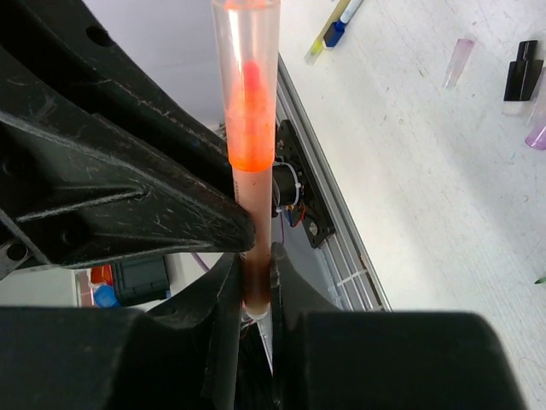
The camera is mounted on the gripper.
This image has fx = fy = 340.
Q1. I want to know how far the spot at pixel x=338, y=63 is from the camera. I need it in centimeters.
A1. 37.7 centimeters

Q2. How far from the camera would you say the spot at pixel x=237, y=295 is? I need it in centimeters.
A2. 10.8 centimeters

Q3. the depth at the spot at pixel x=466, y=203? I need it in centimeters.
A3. 25.7 centimeters

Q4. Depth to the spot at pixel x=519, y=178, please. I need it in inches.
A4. 8.5 inches

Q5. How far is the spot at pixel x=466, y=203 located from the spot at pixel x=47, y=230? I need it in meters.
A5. 0.269 meters

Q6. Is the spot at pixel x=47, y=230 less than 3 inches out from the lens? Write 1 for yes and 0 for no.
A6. 0

